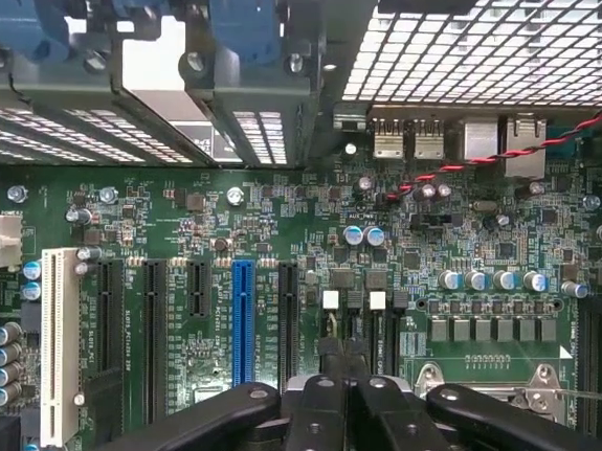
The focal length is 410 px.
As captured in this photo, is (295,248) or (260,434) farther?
(295,248)

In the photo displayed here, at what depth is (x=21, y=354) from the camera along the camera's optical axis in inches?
7.54

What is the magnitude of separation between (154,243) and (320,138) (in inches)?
3.58

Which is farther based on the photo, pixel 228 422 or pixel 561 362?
pixel 561 362

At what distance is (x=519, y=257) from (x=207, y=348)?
0.155 metres

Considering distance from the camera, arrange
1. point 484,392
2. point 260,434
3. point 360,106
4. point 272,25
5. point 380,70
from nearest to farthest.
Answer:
point 272,25
point 260,434
point 380,70
point 360,106
point 484,392

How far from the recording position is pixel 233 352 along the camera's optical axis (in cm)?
18.5

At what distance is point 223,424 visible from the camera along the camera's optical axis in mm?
89

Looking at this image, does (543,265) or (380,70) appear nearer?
(380,70)

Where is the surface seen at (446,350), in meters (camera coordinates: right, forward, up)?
(0.069, 0.194, -0.059)

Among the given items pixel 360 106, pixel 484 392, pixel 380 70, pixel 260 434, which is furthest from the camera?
pixel 484 392

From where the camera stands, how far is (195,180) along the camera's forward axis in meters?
0.194

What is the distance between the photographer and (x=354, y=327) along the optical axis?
0.189 meters

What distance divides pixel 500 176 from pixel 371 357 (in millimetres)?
99

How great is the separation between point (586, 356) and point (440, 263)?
3.25 inches

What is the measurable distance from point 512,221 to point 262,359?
136 mm

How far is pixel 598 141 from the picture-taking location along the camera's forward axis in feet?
0.610

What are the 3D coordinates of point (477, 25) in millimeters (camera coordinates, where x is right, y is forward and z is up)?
(41, 93, 46)

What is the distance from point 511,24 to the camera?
0.094 metres

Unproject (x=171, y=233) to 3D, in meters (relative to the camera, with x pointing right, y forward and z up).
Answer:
(-0.060, 0.193, -0.004)

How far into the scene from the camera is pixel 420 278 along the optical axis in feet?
0.637

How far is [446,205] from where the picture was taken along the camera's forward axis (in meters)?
0.193

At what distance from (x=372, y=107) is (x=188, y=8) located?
0.320 feet
